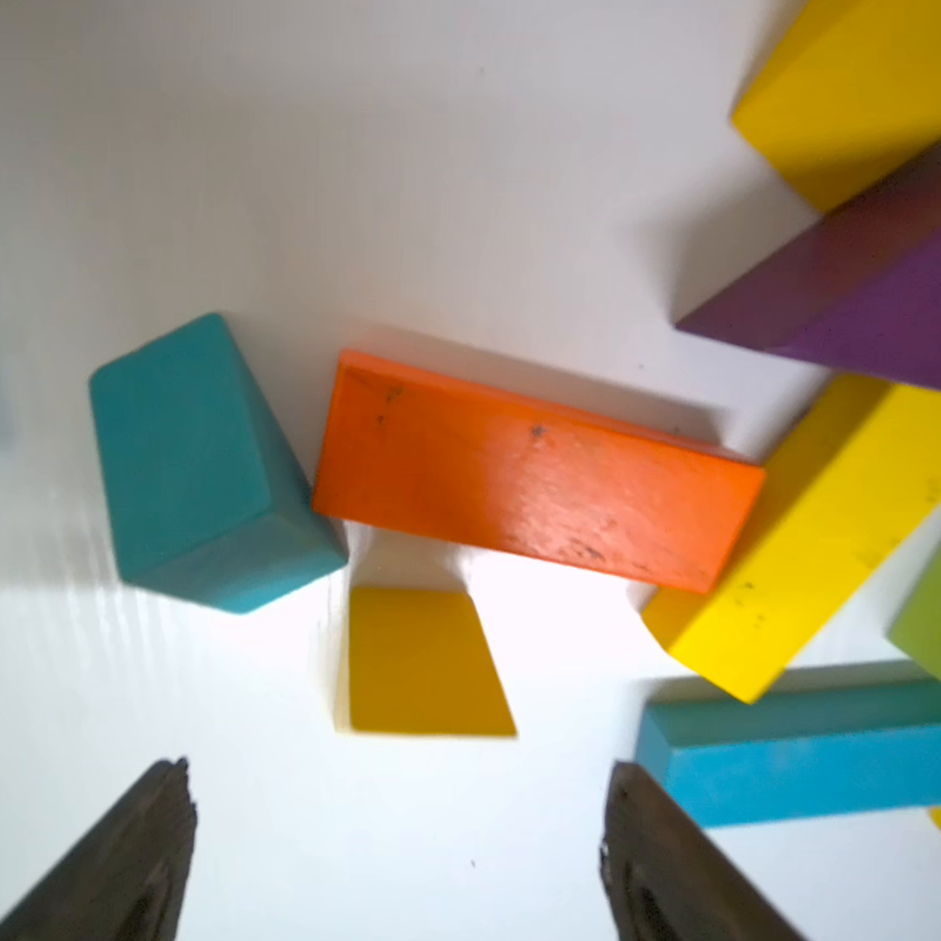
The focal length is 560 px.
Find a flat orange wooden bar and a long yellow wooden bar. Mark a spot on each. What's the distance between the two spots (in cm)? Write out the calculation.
Flat orange wooden bar: at (537, 473), depth ≈ 10.7 cm
Long yellow wooden bar: at (852, 516), depth ≈ 11.8 cm
Offset in the image plane ≈ 7.0 cm
Depth offset = 11.8 - 10.7 = 1.1 cm
Distance = sqrt(offset in the image plane^2 + depth offset^2) = sqrt(7.0^2 + 1.1^2) = 7.1 cm
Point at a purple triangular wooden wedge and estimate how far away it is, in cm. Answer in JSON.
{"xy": [914, 266], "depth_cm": 8.6}
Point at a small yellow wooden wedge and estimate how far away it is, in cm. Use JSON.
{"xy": [421, 662], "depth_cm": 10.9}
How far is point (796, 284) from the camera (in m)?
0.10
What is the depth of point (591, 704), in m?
0.15
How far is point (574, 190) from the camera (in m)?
0.10
